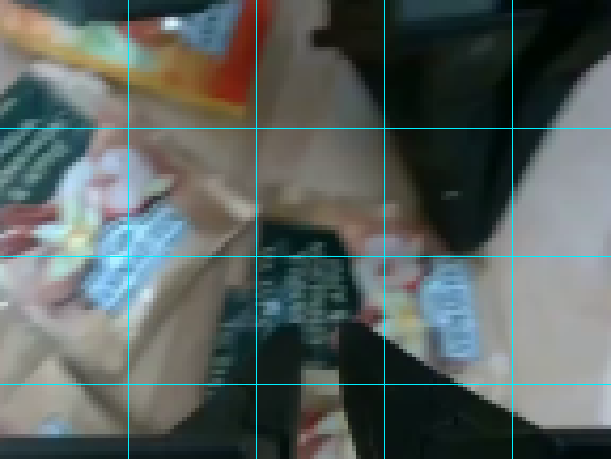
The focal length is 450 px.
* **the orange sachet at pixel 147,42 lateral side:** left
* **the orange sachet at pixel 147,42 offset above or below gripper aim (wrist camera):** up: 6.9cm
